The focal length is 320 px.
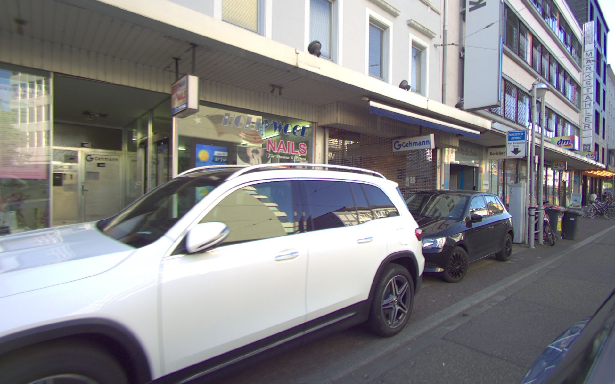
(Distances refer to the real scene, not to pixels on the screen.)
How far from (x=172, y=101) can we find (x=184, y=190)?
3.23 m

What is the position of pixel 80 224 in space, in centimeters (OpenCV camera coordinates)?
(-179, 28, 255)

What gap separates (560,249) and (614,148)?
4805 centimetres

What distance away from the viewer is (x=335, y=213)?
3.34m

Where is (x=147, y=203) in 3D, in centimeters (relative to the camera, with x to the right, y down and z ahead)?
(-122, 12, 249)

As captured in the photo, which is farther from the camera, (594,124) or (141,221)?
(594,124)

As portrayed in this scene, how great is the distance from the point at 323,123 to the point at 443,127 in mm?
3596

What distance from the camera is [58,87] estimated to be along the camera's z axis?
5.56 metres

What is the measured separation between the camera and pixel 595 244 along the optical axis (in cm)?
925

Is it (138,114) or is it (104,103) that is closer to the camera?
(104,103)

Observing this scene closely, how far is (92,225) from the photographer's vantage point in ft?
7.92

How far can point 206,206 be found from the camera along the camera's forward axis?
6.97 feet

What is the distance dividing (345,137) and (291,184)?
21.6 feet

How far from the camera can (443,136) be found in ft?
35.9

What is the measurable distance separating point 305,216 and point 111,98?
4.92m

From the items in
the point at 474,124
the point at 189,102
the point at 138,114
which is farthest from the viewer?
the point at 474,124

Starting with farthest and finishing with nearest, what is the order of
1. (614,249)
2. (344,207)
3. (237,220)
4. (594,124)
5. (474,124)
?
(594,124) > (474,124) > (614,249) > (237,220) > (344,207)

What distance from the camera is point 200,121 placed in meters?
6.17

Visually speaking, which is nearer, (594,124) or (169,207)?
(169,207)

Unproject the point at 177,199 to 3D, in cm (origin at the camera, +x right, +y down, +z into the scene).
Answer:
(-88, 7, 221)

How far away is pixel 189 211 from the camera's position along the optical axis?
2037 mm

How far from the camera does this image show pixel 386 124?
881 cm

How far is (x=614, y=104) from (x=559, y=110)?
2909 centimetres
